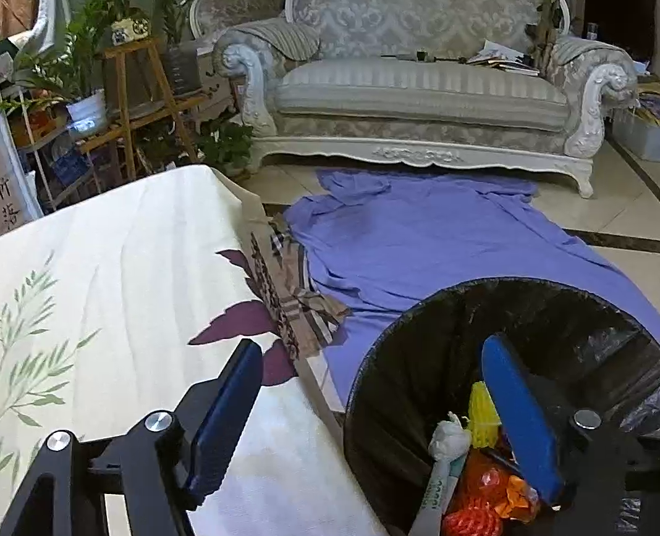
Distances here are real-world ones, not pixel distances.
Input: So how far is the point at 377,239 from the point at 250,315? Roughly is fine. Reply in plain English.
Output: The distance is about 1105 mm.
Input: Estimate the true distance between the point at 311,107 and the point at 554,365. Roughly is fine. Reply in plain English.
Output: Roughly 1469 mm.
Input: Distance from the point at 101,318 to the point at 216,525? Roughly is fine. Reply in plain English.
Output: My estimate is 158 mm.
